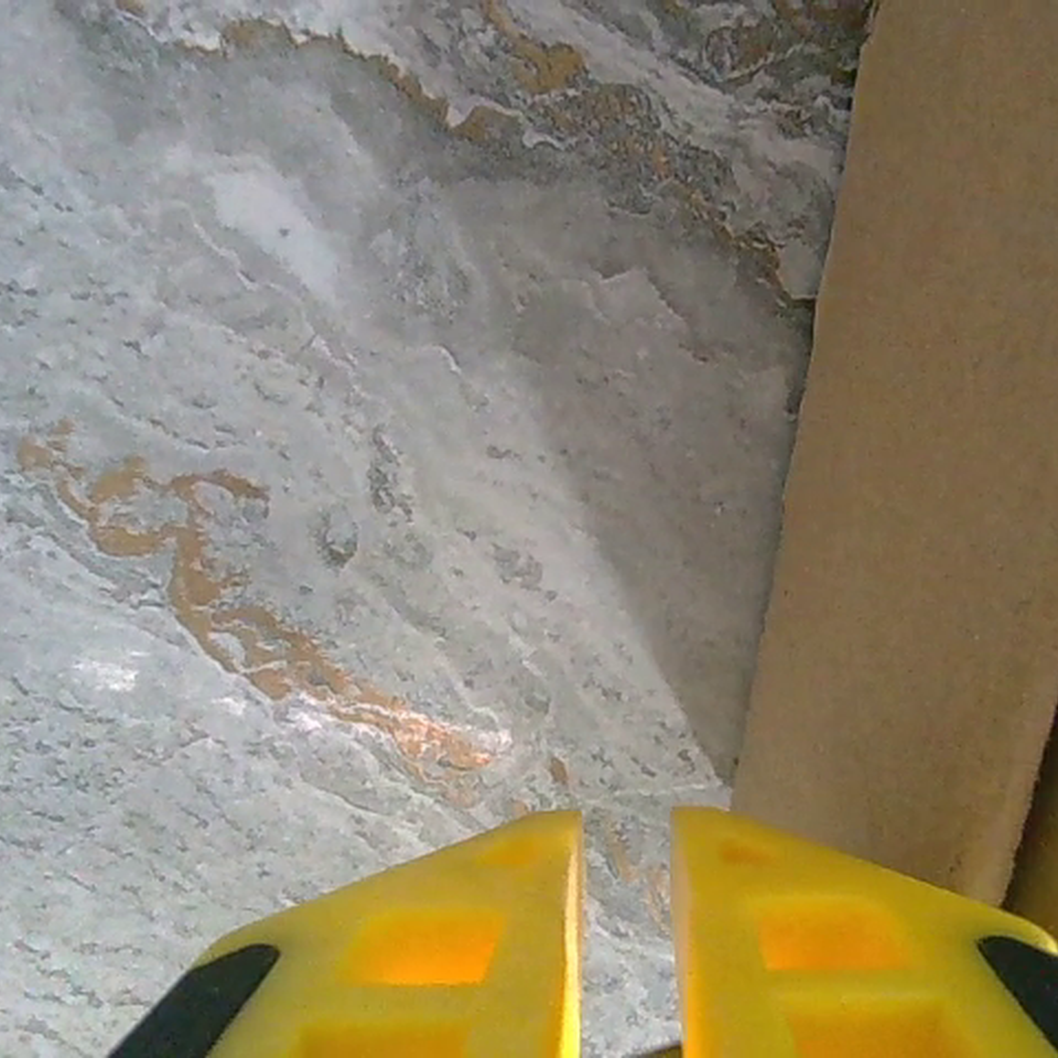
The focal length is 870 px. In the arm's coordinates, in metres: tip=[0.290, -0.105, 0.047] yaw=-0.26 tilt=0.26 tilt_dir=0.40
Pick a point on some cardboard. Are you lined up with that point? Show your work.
Cardboard: pixel (1032, 142)
Where the gripper would land: (573, 707)
Error right in the image ≈ 0.038 m
Error up in the image ≈ 0.071 m
Image right, in the arm's axes = (cos(yaw), sin(yaw)) = (cos(-0.26), sin(-0.26)) = (0.966, -0.257)
Image up, in the arm's axes = (-sin(yaw), cos(yaw)) = (0.257, 0.966)
Move = error right × image right + error up × image up = 0.038 × (0.966, -0.257) + 0.071 × (0.257, 0.966) = (0.055, 0.059) m
New position = tip + move = (0.290, -0.105) + (0.055, 0.059) = (0.345, -0.046) m
Distance to move = √(0.055² + 0.059²) = 0.081 m
Lined up (within 0.02 m)? 0.081 ≥ 0.02, so no
